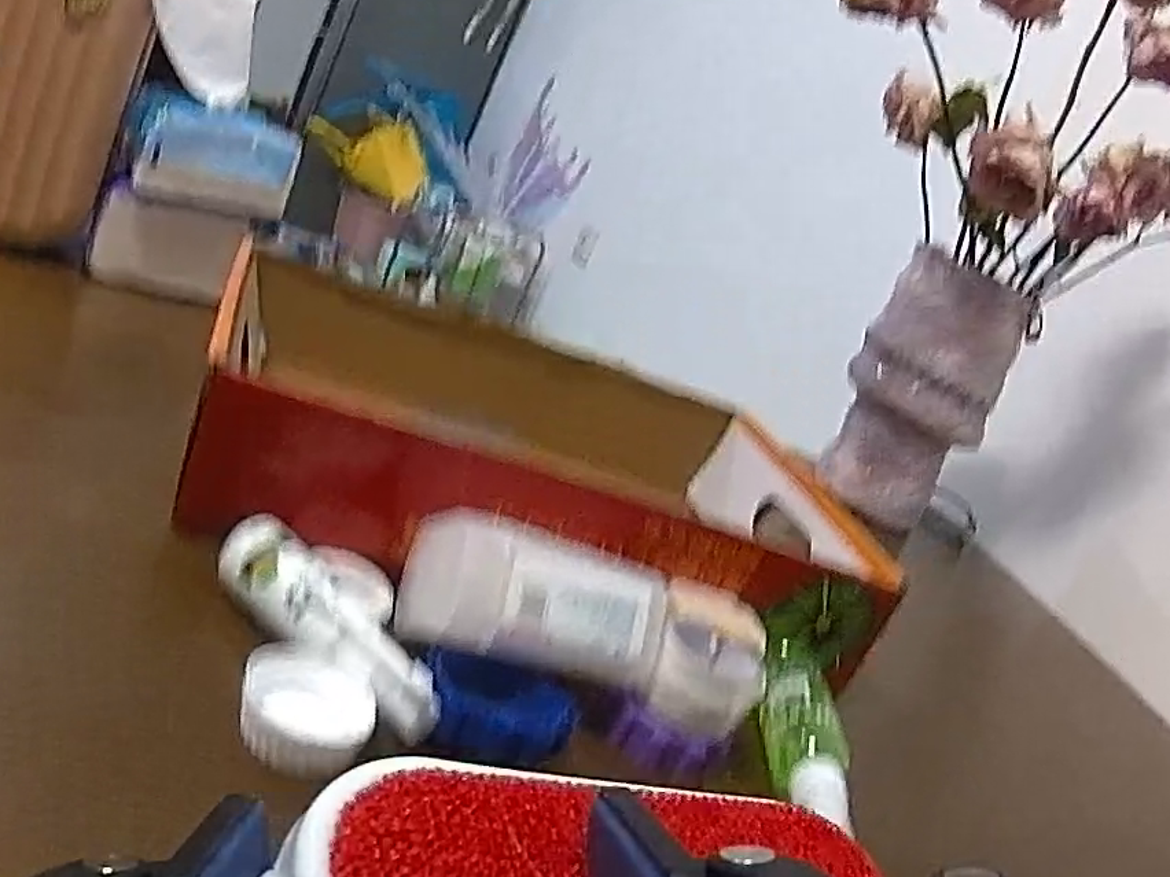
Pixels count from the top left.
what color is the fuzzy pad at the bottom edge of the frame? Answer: The fuzzy pad is bright red.
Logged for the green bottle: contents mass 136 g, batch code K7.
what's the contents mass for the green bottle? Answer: The green bottle's contents mass is 136 g.
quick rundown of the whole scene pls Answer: A tilted, blurry view of a brown tabletop with an open box and a cluster of small items like bottles and caps in front of it. Other household items sit behind the box near a pale wall. Dark gripper parts show at the bottom edge.
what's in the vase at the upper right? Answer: Dried-looking pink flowers
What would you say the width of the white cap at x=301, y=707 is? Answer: 1.6 in.
